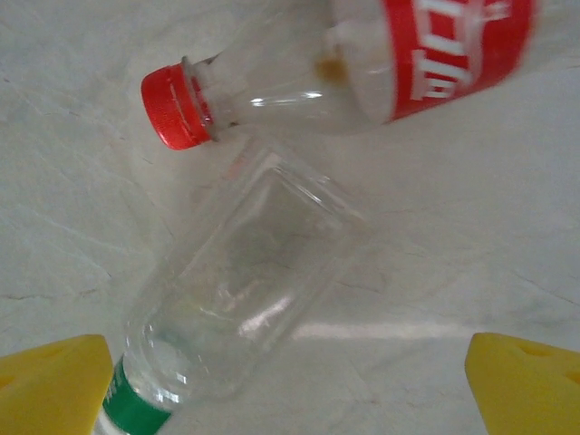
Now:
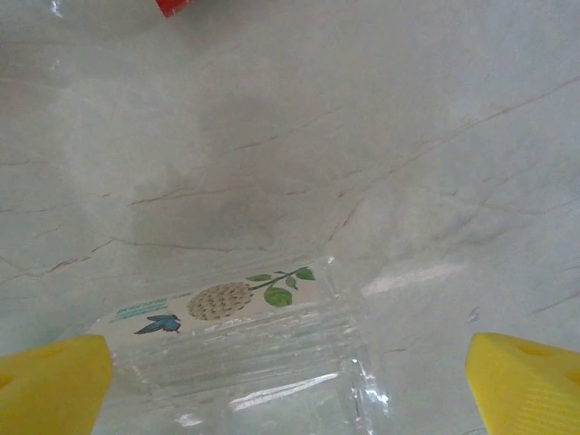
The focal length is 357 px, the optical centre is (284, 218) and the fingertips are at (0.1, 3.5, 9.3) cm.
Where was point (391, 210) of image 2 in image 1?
[482, 283]
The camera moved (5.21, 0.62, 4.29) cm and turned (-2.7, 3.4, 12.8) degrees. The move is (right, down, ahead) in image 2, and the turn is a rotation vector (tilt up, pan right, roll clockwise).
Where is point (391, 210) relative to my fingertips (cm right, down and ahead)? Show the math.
In image 1: (482, 283)
Lens distortion: small
With the camera's turn undone = (482, 283) rotated by (2.7, -3.4, -12.8) degrees = (462, 223)
Parallax in x = 462 - 391 = 71 px
Pixels from centre = 462 - 284 = 178 px
Depth = (focal length × move right - pixels from centre × move ahead) / parallax = (357 × 5.21 - 178 × 4.29) / 71 = (1859.97 - 763.62) / 71 = 1096.35 / 71 = 15.4 cm
Right of the camera = (x - centre x) × depth / focal length = (391 - 284) × 15.4 / 357 = 4.6 cm
Down from the camera = (y - centre y) × depth / focal length = (210 - 218) × 15.4 / 357 = -0.3 cm
From the fingertips = (right, down, depth) - fingertips = (4.6, -0.3, 15.4) - (0.1, 3.5, 9.3) = (4.5, -3.8, 6.1) cm
Is that point where the fingertips would close? no
